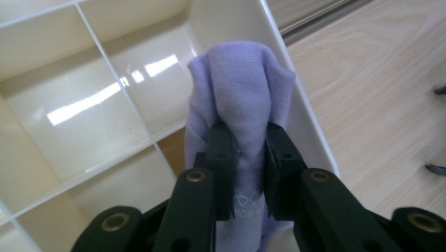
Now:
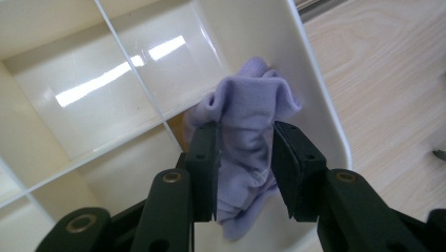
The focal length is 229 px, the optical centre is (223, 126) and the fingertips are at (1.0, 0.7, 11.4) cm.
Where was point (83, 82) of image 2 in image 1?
[75, 101]
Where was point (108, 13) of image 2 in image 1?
[101, 37]
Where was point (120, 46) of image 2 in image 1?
[110, 67]
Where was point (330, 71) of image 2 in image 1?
[320, 89]
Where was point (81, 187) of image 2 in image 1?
[71, 211]
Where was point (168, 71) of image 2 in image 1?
[159, 91]
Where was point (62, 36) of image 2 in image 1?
[55, 59]
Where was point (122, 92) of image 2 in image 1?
[113, 112]
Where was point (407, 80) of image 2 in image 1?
[395, 96]
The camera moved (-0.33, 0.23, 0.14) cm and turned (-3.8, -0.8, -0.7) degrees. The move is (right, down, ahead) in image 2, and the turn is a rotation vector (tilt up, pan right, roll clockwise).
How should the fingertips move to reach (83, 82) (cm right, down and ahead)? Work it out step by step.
Match in image 1: (75, 101)
Lens distortion: small
Corrected for the turn = (75, 101) rotated by (3.8, 0.8, 0.7) degrees = (78, 84)
Disparity in x = 78 - 83 = -5 px, too small to triangulate
Depth by eye ≈ 12.9 cm
Right of the camera = (x - centre x) × depth / focal length = (83 - 223) × 12.9 / 229 = -7.9 cm
Down from the camera = (y - centre y) × depth / focal length = (82 - 126) × 12.9 / 229 = -2.5 cm
Offset = (right, down, depth) - fingertips = (-7.9, -2.5, 12.9) - (1.0, 0.7, 11.4) = (-8.9, -3.2, 1.5) cm
Between the fingers? no
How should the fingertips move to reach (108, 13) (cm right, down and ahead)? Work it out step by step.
Match in image 1: (101, 37)
Lens distortion: small
Corrected for the turn = (101, 37) rotated by (3.8, 0.8, 0.7) degrees = (103, 18)
Disparity in x = 103 - 108 = -5 px, too small to triangulate
Depth by eye ≈ 12.2 cm
Right of the camera = (x - centre x) × depth / focal length = (108 - 223) × 12.2 / 229 = -6.1 cm
Down from the camera = (y - centre y) × depth / focal length = (13 - 126) × 12.2 / 229 = -6.0 cm
Offset = (right, down, depth) - fingertips = (-6.1, -6.0, 12.2) - (1.0, 0.7, 11.4) = (-7.1, -6.7, 0.8) cm
Between the fingers? no
